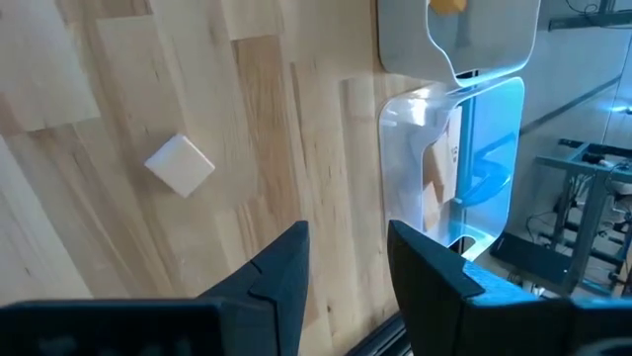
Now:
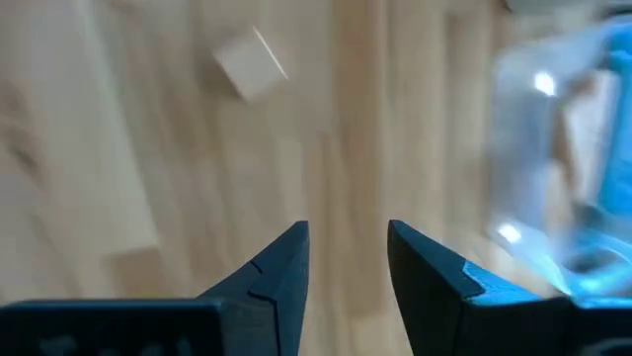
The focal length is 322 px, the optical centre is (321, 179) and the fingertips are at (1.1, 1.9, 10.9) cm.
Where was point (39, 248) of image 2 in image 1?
out of view
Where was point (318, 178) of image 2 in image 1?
[251, 234]
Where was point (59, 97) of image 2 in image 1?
out of view
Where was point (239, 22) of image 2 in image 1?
[165, 132]
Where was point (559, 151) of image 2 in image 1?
[430, 177]
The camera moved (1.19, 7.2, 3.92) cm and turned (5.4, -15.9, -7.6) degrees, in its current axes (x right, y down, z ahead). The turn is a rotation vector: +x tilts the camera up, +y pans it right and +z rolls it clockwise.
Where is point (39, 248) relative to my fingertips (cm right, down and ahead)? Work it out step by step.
In image 1: out of view, so can't triangulate
Estimated depth ~ 18.7 cm
Right of the camera ~ -16.6 cm
Down from the camera ~ 4.1 cm
From the fingertips = (right, down, depth) - fingertips = (-16.6, 4.1, 18.7) - (1.1, 1.9, 10.9) = (-17.7, 2.2, 7.8) cm
If I closed now, would that point be between the fingertips? no
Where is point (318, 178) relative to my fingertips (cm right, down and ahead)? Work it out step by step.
In image 1: (251, 234)
Lens distortion: small
With the camera's turn undone = (251, 234) rotated by (-5.4, 15.9, 7.6) degrees = (332, 260)
Disparity in y = 260 - 178 = 82 px
Pixels from centre = 260 - 179 = 81 px
Depth = (focal length * move down - pixels from centre * move ahead) / disparity = (322 * 7.2 - 81 * 3.92) / 82 = (2318.4 - 317.52) / 82 = 2000.88 / 82 = 24.4 cm
Right of the camera = (x - centre x) * depth / focal length = (318 - 321) * 24.4 / 322 = -0.2 cm
Down from the camera = (y - centre y) * depth / focal length = (178 - 179) * 24.4 / 322 = -0.1 cm
From the fingertips = (right, down, depth) - fingertips = (-0.2, -0.1, 24.4) - (1.1, 1.9, 10.9) = (-1.3, -2.0, 13.5) cm
If I closed now, would that point be between the fingertips? no
